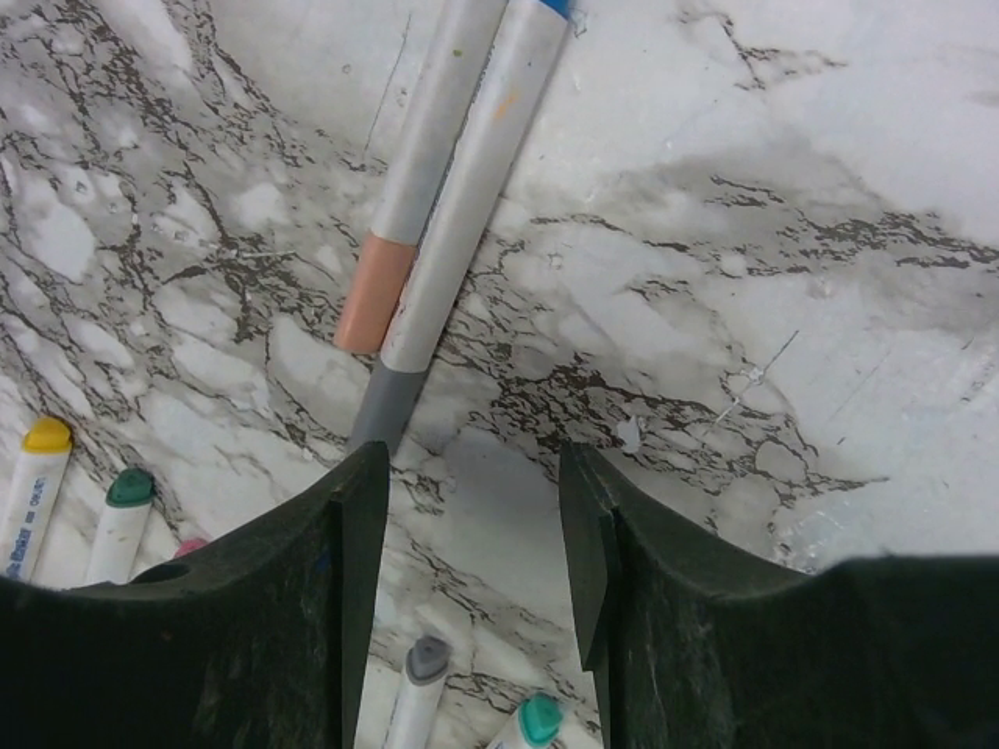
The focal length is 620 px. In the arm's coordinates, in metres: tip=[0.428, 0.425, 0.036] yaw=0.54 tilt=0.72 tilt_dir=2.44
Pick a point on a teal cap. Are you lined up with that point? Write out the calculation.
Teal cap: at (539, 713)
Where the gripper would land if lowered straight down: (488, 437)
Gap right in the image ≈ 0.015 m
Gap up in the image ≈ -0.080 m
Image right, in the arm's axes = (cos(yaw), sin(yaw)) = (cos(0.54), sin(0.54)) = (0.858, 0.514)
Image up, in the arm's axes = (-sin(yaw), cos(yaw)) = (-0.514, 0.858)
Move = gap right × image right + gap up × image up = 0.015 × (0.858, 0.514) + (-0.080) × (-0.514, 0.858) = (0.054, -0.061) m
New position = tip + move = (0.428, 0.425) + (0.054, -0.061) = (0.482, 0.364) m
Distance to move = √(0.054² + (-0.061)²) = 0.081 m
Lined up (within 0.02 m)? 0.081 ≥ 0.02, so no
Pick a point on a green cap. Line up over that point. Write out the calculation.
Green cap: at (130, 490)
Where the gripper would land if lowered straight down: (488, 437)
Gap right in the image ≈ -0.113 m
Gap up in the image ≈ -0.023 m
Image right, in the arm's axes = (cos(yaw), sin(yaw)) = (cos(0.54), sin(0.54)) = (0.858, 0.514)
Image up, in the arm's axes = (-sin(yaw), cos(yaw)) = (-0.514, 0.858)
Move = gap right × image right + gap up × image up = -0.113 × (0.858, 0.514) + (-0.023) × (-0.514, 0.858) = (-0.085, -0.078) m
New position = tip + move = (0.428, 0.425) + (-0.085, -0.078) = (0.343, 0.347) m
Distance to move = √((-0.085)² + (-0.078)²) = 0.115 m
Lined up already (within 0.02 m)? 0.115 ≥ 0.02, so no
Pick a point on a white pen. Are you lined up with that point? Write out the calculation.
White pen: at (425, 674)
Where the gripper would land if lowered straight down: (488, 437)
Gap right in the image ≈ -0.018 m
Gap up in the image ≈ -0.072 m
Image right, in the arm's axes = (cos(yaw), sin(yaw)) = (cos(0.54), sin(0.54)) = (0.858, 0.514)
Image up, in the arm's axes = (-sin(yaw), cos(yaw)) = (-0.514, 0.858)
Move = gap right × image right + gap up × image up = -0.018 × (0.858, 0.514) + (-0.072) × (-0.514, 0.858) = (0.022, -0.071) m
New position = tip + move = (0.428, 0.425) + (0.022, -0.071) = (0.450, 0.354) m
Distance to move = √(0.022² + (-0.071)²) = 0.074 m
Lined up (within 0.02 m)? 0.074 ≥ 0.02, so no
